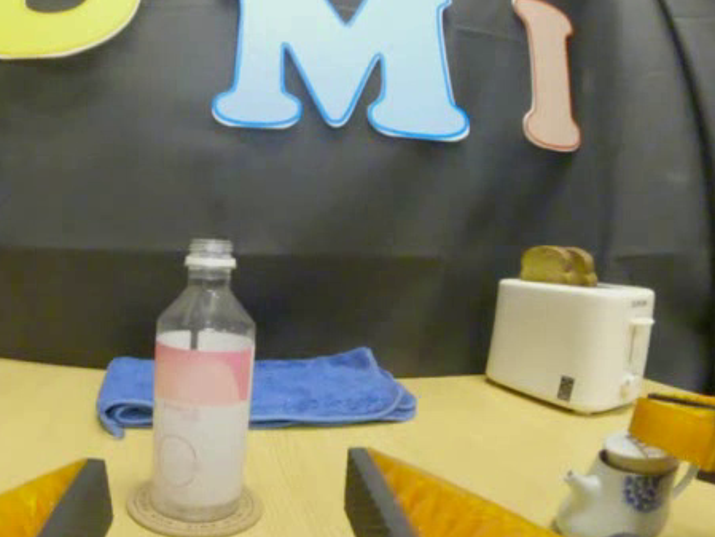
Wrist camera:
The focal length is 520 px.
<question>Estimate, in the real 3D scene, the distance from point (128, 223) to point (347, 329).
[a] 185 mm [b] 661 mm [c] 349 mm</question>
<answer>c</answer>
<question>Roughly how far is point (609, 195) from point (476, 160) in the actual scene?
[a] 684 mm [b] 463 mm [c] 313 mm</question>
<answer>c</answer>
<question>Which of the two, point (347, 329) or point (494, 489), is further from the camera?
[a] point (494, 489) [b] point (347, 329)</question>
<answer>b</answer>
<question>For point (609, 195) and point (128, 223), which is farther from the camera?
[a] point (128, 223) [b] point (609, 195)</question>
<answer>b</answer>
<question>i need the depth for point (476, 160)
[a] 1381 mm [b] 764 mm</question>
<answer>b</answer>
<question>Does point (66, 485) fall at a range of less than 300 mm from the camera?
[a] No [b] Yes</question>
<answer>b</answer>
